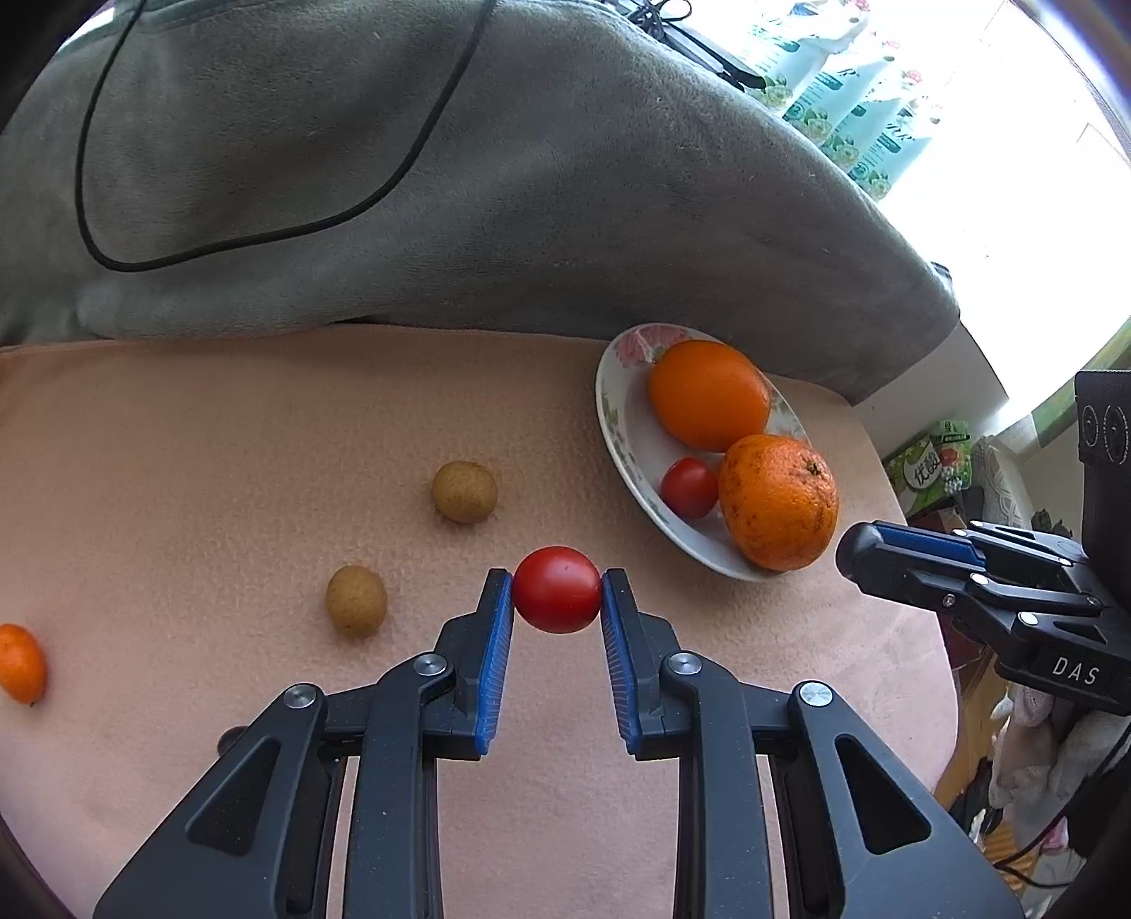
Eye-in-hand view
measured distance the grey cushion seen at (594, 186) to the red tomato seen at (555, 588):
0.15 m
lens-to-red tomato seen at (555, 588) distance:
0.11 m
